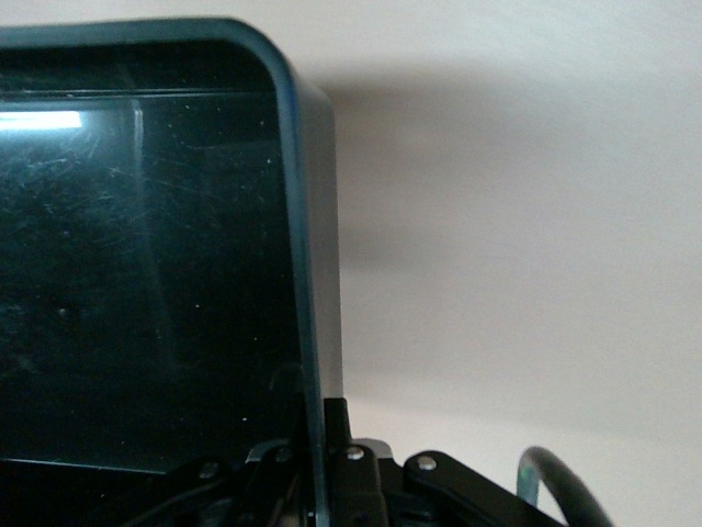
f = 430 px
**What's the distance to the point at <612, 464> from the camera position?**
About 0.362 metres from the camera.

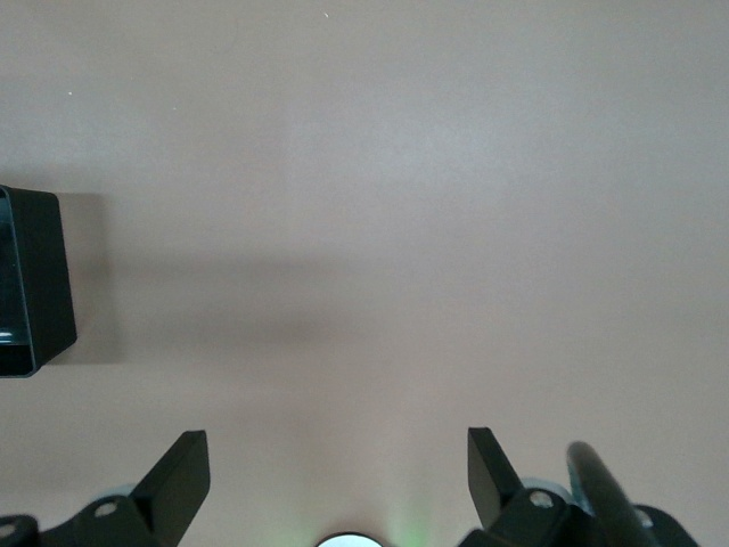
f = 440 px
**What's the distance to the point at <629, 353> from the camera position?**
About 0.676 metres from the camera.

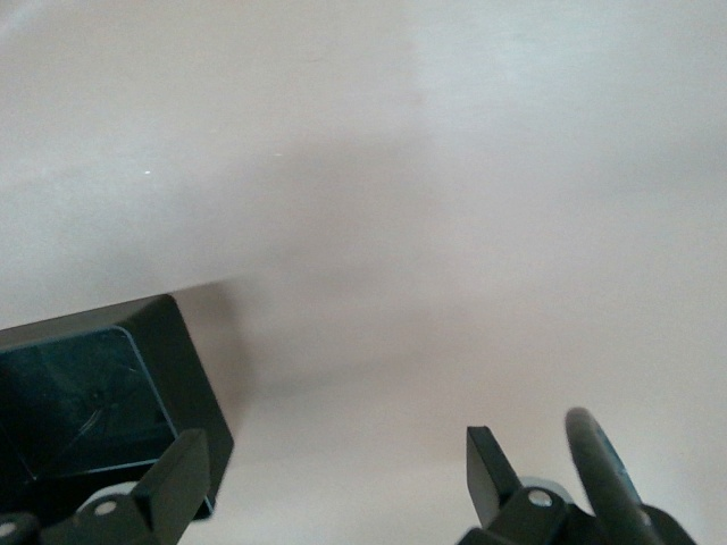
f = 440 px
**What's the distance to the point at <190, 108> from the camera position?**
About 0.434 metres from the camera.

